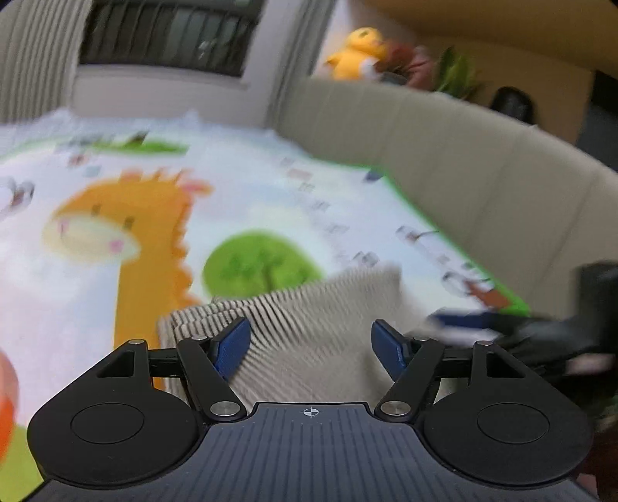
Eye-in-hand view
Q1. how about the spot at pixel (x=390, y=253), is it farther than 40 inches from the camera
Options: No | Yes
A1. No

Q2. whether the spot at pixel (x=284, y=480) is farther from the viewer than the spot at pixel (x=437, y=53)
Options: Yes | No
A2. No

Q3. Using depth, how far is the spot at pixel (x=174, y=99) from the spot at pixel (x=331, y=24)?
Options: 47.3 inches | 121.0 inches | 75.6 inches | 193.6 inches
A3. 47.3 inches

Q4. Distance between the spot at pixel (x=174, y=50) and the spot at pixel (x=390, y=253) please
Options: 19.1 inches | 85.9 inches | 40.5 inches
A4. 85.9 inches

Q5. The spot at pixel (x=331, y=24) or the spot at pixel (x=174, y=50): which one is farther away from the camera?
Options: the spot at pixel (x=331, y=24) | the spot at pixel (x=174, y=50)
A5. the spot at pixel (x=174, y=50)

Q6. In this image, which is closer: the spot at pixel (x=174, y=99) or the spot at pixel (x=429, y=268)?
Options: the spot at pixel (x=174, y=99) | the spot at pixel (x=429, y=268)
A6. the spot at pixel (x=429, y=268)

